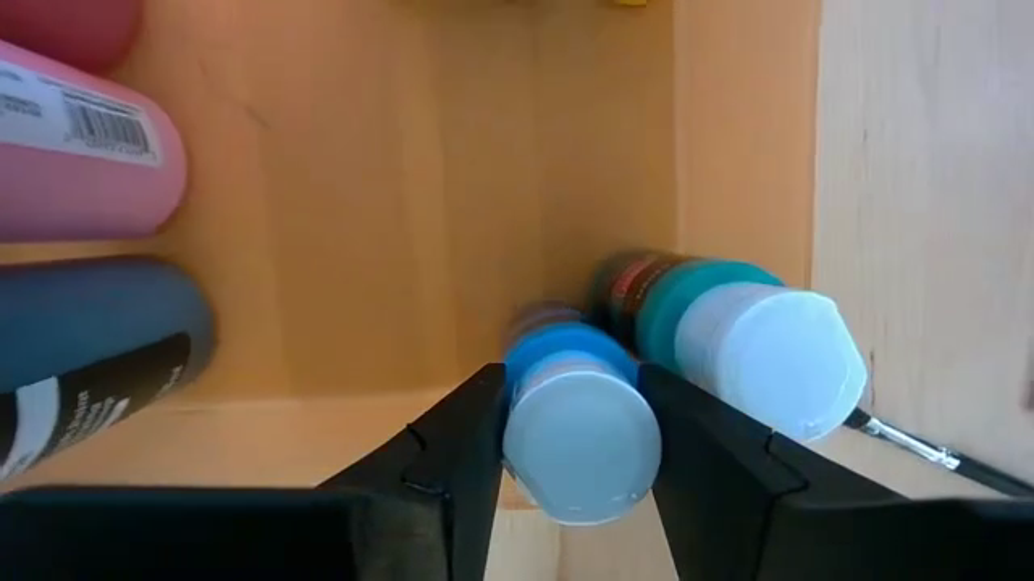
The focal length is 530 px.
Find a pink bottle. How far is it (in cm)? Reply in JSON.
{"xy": [91, 146], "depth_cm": 12.8}
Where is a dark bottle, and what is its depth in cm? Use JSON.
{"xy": [105, 317], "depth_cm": 13.1}
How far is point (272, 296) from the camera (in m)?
0.179
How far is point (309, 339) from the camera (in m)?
0.182
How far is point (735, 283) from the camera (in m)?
0.116
